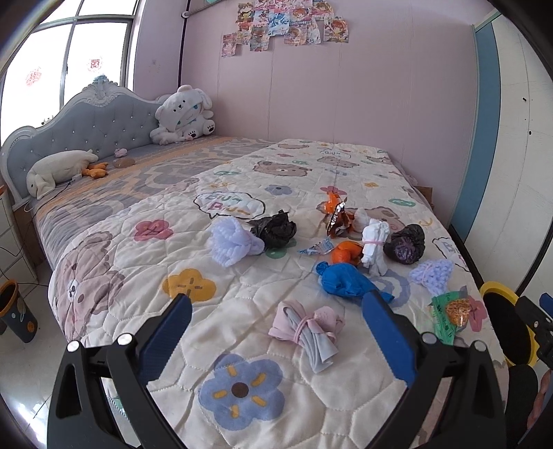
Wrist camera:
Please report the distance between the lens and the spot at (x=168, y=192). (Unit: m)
0.553
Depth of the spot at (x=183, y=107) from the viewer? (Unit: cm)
159.2
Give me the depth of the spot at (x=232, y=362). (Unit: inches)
6.8
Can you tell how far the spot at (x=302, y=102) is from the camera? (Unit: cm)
154.7
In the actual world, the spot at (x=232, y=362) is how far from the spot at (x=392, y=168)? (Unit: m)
1.274
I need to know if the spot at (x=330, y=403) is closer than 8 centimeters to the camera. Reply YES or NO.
NO
